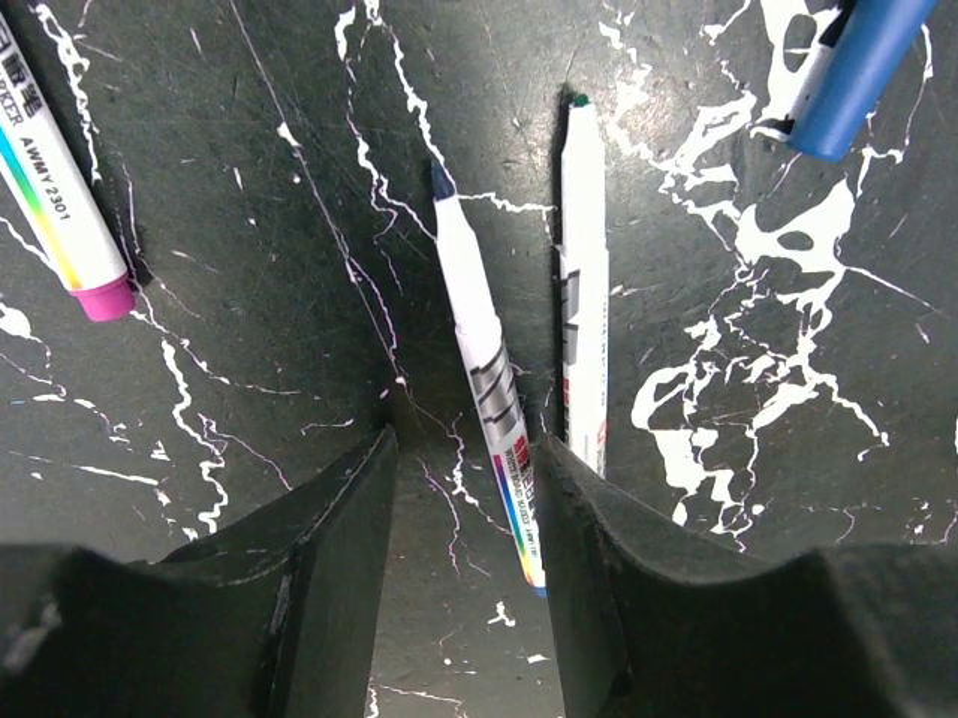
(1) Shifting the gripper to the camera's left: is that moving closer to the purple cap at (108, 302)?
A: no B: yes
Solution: B
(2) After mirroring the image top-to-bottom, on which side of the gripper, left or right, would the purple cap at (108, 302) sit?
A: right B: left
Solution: B
